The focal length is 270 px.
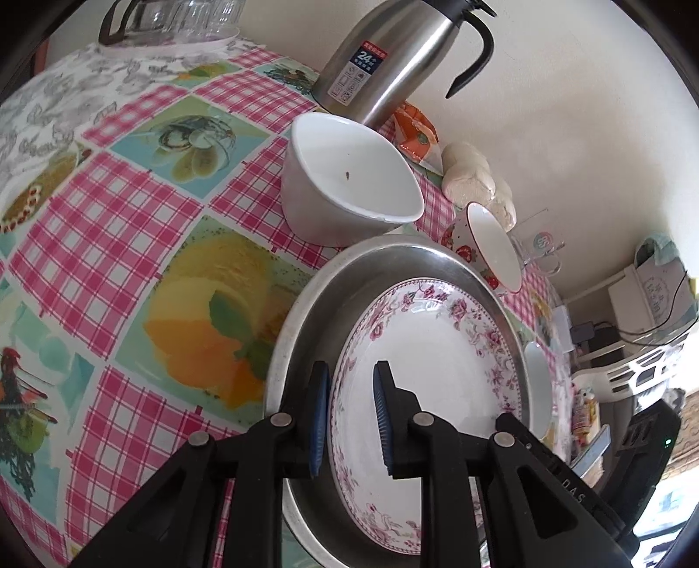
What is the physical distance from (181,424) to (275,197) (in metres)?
0.180

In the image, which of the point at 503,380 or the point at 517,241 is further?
the point at 517,241

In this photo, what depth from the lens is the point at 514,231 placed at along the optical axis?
433 mm

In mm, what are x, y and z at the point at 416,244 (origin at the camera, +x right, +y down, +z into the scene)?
(45, -36, 168)

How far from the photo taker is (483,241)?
0.980 ft

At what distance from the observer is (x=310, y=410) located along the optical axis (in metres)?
0.084

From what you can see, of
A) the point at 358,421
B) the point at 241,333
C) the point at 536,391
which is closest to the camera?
the point at 358,421

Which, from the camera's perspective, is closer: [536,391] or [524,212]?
[536,391]

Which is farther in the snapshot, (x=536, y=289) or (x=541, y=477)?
(x=536, y=289)

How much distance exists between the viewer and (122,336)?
0.111m

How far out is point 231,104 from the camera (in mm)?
213

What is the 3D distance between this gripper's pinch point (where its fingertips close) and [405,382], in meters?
0.051

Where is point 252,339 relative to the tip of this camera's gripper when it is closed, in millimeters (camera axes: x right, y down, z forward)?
(-59, -11, 25)

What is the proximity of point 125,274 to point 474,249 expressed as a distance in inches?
11.03

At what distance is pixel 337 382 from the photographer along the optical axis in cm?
11.4

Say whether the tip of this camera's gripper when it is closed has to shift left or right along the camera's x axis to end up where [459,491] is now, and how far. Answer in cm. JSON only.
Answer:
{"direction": "right", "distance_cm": 2.7}

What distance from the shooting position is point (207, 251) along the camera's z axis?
0.517ft

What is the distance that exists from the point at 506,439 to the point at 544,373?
0.954ft

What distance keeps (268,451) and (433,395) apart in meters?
0.137

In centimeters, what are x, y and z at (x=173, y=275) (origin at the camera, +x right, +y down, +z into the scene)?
(-10.8, -1.5, 14.0)

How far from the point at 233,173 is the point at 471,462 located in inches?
9.34

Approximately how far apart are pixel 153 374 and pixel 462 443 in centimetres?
15.0

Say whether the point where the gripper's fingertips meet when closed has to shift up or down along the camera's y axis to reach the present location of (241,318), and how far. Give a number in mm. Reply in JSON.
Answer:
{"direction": "up", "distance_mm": 24}

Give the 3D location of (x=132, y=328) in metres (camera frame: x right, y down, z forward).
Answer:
(-0.123, 0.016, 0.116)

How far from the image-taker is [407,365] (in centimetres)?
16.6

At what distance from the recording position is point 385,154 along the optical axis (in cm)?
21.5

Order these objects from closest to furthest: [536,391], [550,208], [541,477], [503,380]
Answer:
1. [541,477]
2. [503,380]
3. [536,391]
4. [550,208]
